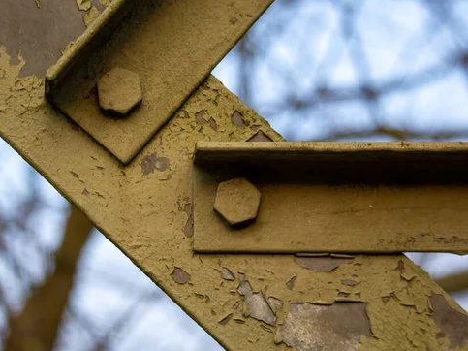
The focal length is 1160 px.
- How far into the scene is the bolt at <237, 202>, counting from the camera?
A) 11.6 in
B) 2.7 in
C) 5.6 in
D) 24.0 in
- D) 24.0 in
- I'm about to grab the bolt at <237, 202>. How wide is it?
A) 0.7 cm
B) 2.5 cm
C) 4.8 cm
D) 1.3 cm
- B) 2.5 cm
